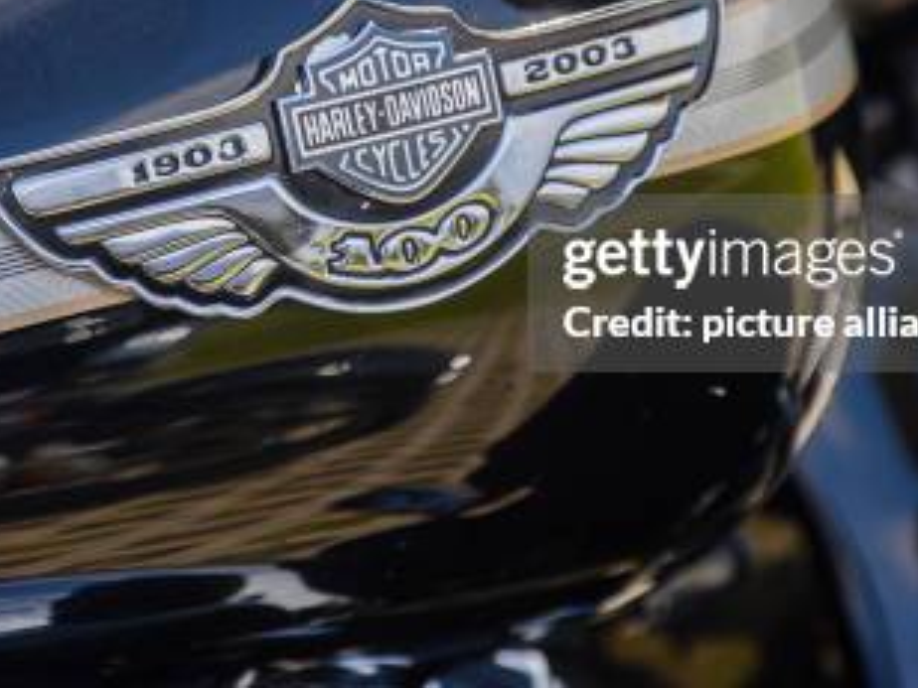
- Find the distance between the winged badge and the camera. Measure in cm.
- Approx. 88.7 centimetres
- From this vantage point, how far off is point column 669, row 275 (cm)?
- Approx. 93.6 centimetres
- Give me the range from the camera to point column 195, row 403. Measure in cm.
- Approx. 89.1 centimetres
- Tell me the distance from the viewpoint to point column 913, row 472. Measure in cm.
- Approx. 117.6 centimetres
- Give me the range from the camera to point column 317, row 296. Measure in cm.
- Approx. 89.2 centimetres
